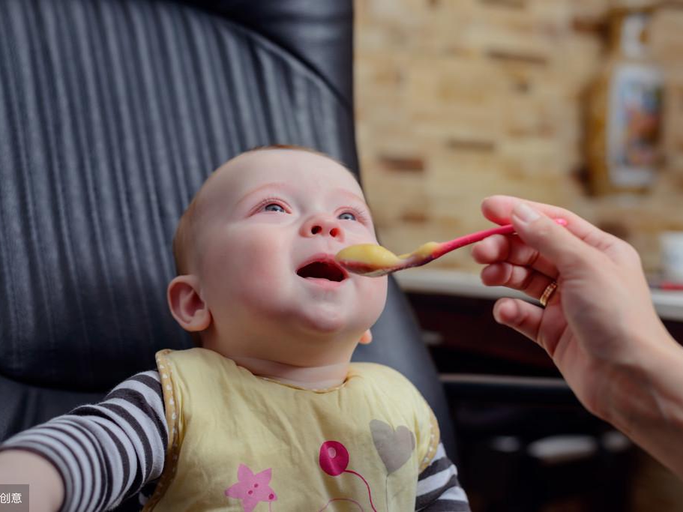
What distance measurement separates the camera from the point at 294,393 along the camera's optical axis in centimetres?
71

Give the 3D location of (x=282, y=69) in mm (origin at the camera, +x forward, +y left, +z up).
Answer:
(1096, 90, 285)

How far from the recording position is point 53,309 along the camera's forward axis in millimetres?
846

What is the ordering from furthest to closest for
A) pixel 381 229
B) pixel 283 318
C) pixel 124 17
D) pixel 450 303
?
pixel 381 229 > pixel 450 303 > pixel 124 17 > pixel 283 318

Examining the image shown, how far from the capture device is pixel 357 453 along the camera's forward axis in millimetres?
704

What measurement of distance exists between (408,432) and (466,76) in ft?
3.80

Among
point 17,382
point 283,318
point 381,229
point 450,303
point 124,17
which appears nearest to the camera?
point 283,318

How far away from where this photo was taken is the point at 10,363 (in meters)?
0.81

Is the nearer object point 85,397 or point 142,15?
point 85,397

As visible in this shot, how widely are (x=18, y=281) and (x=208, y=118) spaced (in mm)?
356

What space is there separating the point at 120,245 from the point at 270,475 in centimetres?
40

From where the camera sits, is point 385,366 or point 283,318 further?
point 385,366

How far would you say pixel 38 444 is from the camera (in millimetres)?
517

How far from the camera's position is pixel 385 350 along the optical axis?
0.94 metres

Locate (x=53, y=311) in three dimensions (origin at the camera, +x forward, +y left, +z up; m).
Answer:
(0.85, 0.34, -0.07)

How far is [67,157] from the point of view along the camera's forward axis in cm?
93

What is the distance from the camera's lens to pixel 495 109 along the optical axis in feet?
5.71

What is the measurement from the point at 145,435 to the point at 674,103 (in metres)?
1.74

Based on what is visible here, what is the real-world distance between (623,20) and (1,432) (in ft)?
5.26

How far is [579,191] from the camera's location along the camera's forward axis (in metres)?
1.82

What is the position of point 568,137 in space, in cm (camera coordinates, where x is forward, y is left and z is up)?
(181, -57, 30)

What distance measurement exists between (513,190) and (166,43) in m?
1.00
